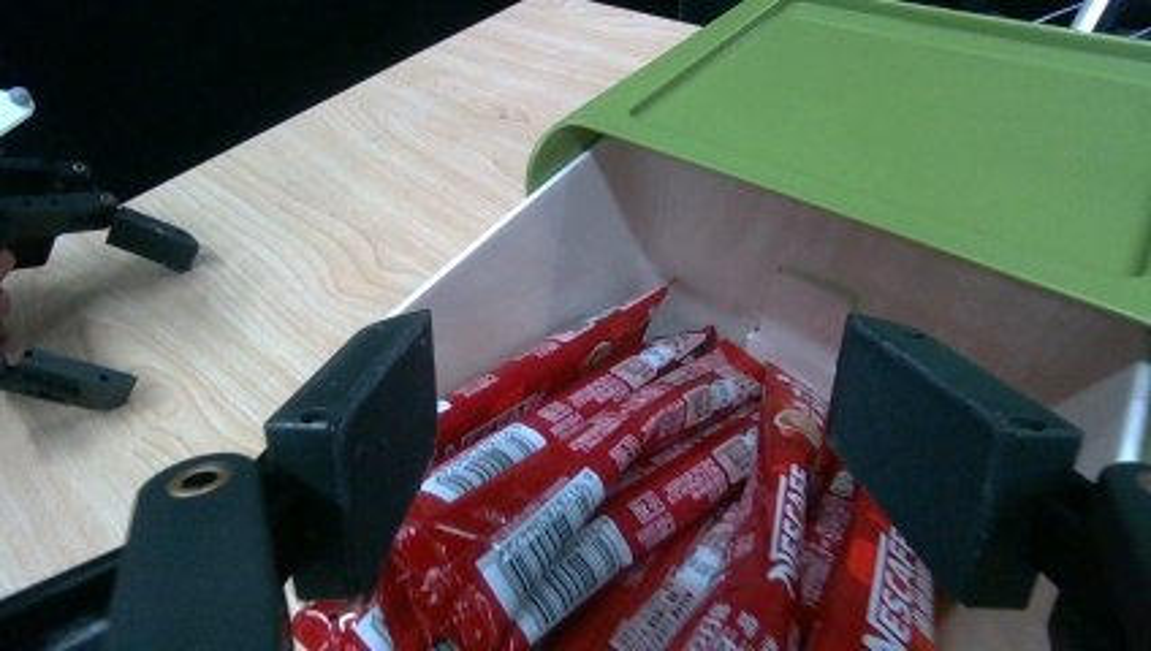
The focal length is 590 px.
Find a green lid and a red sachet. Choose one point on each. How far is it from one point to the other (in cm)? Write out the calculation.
Green lid: pixel (946, 123), depth ≈ 15.3 cm
Red sachet: pixel (492, 400), depth ≈ 15.6 cm
Gap in the image plane ≈ 13.9 cm
Depth gap = 15.6 - 15.3 = 0.3 cm
Total distance = √(gap in the image plane² + depth gap²) = √(13.9² + 0.3²) = 13.9 cm
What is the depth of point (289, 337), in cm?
29.3
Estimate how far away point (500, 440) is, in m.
0.139
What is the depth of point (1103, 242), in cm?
11.7
